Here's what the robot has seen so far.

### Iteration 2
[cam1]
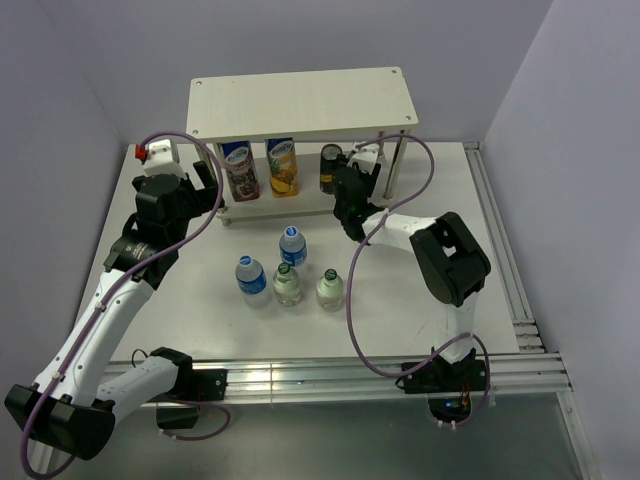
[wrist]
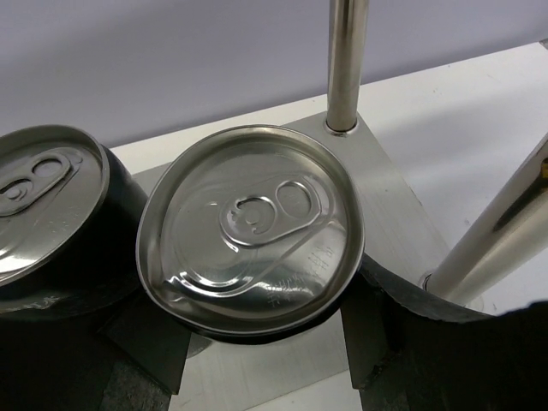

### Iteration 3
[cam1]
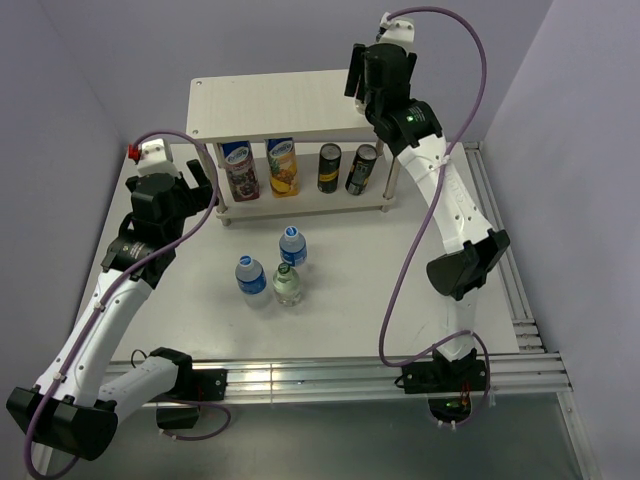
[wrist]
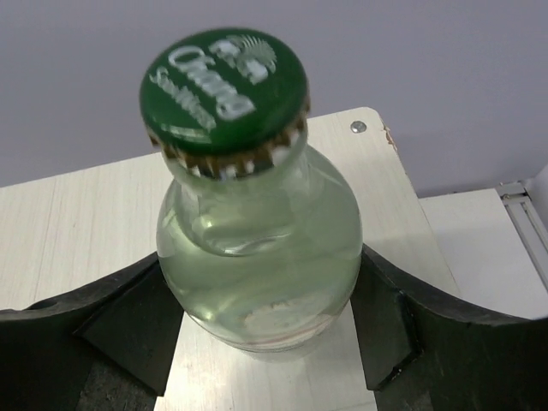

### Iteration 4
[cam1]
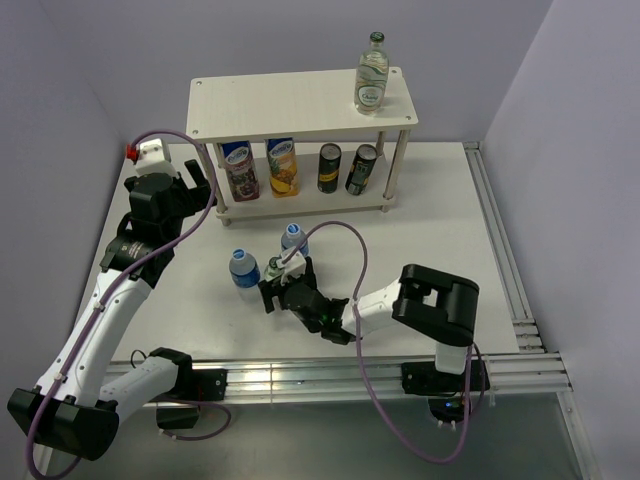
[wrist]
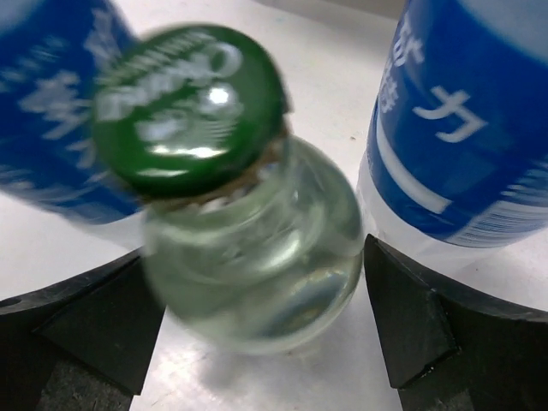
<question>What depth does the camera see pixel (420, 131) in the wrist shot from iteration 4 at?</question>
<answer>83 millimeters</answer>
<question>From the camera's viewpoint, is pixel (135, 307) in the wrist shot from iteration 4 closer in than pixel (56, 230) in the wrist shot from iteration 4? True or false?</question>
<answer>true</answer>
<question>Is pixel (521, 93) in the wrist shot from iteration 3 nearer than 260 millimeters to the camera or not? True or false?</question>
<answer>false</answer>
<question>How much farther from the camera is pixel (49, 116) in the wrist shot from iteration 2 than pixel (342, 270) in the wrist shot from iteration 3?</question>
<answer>242 millimeters</answer>
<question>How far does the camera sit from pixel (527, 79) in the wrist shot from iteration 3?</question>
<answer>393 millimeters</answer>
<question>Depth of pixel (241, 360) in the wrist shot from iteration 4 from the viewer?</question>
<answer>183 millimeters</answer>
